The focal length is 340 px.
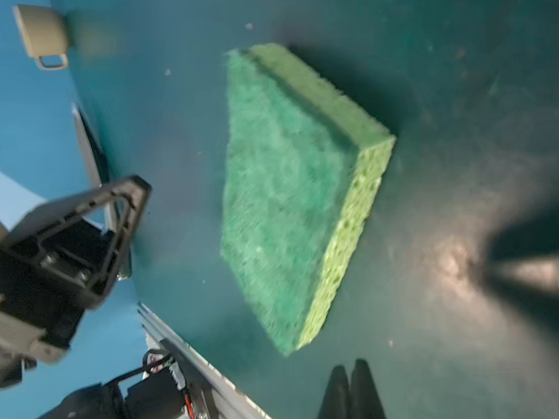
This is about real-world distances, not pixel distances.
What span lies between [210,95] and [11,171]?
2.064ft

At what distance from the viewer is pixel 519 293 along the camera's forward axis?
0.084m

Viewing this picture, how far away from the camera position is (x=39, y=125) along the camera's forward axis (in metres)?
0.702

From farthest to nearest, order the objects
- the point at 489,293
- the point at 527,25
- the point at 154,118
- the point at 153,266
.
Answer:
the point at 153,266
the point at 154,118
the point at 489,293
the point at 527,25

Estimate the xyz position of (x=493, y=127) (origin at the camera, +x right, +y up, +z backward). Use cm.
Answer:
(5.6, 2.0, -7.9)

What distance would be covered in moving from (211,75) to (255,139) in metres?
0.089

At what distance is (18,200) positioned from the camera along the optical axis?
69.1 centimetres

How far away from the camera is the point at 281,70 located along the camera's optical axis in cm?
12.5

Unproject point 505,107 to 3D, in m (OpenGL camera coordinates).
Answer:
(0.057, 0.024, -0.076)

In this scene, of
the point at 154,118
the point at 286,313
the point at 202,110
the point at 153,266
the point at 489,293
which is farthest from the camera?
the point at 153,266

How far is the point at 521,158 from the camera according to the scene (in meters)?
0.075

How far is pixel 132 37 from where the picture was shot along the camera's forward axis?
31.6 centimetres

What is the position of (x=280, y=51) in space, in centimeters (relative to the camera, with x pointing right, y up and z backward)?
(0.1, 5.9, -13.6)

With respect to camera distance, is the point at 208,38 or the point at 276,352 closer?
the point at 208,38

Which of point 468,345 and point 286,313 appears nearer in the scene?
point 468,345

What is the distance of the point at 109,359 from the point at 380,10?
0.838 metres

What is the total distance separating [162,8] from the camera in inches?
9.61

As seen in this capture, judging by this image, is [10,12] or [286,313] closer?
[286,313]

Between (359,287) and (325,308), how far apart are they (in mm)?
25

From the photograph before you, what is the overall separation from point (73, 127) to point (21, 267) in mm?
559

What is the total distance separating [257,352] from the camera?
261mm

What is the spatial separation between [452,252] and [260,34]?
0.121m

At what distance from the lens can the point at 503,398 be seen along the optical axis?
3.80 inches
